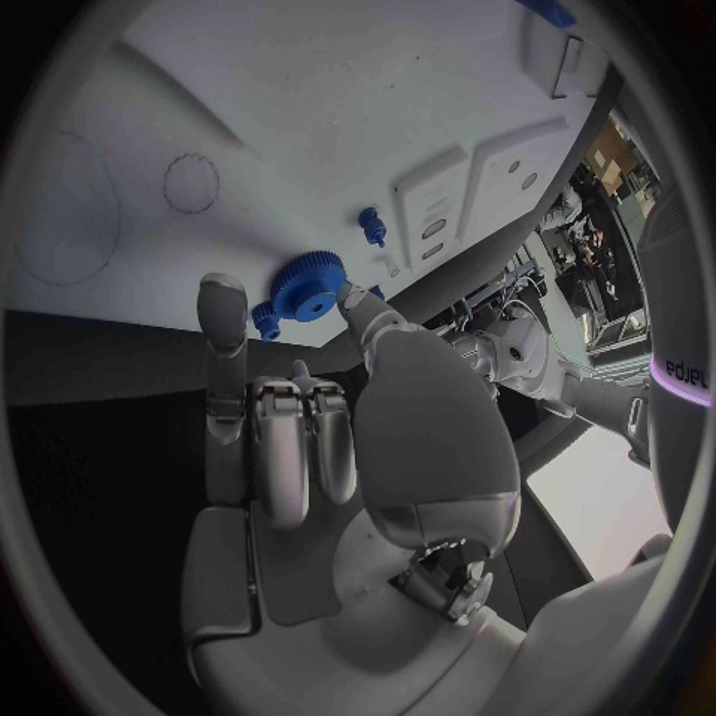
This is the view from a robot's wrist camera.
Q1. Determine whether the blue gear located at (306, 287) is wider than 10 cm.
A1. No.

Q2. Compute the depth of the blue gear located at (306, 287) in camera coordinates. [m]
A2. ~0.137 m.

